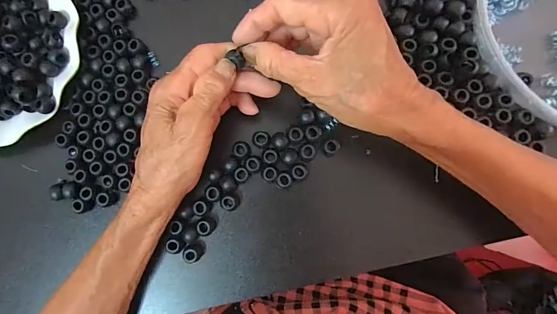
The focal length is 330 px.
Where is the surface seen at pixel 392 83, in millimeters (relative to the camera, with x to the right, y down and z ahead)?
(63, -42, 193)

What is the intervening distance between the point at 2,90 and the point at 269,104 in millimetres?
231

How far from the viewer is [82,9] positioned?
0.909 feet

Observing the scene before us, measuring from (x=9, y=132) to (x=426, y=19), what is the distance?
376mm

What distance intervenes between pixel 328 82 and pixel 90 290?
0.729 feet

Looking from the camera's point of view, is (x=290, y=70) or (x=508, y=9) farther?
(x=508, y=9)

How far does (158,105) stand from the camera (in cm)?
21.4

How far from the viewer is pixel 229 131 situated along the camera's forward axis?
29.6cm

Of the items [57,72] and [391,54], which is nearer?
[391,54]

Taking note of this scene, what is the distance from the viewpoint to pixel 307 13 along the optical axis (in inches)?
7.54

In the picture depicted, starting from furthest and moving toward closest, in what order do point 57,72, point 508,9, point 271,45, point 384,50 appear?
1. point 508,9
2. point 57,72
3. point 271,45
4. point 384,50

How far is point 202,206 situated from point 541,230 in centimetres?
23.6

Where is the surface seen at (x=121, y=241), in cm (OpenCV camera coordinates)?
(-11.4, 6.0, 22.7)

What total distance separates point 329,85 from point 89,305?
0.230 metres

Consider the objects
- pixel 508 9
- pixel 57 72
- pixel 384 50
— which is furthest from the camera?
pixel 508 9

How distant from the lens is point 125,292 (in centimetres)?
24.6

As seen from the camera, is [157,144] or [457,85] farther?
[457,85]

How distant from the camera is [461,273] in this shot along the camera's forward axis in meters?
0.470

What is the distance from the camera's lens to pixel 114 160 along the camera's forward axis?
10.78 inches

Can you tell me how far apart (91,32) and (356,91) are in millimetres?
244

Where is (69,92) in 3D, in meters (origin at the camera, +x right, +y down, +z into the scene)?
(-0.189, -0.059, 0.273)

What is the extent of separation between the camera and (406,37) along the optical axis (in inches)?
11.30

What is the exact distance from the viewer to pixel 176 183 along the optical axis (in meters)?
0.217
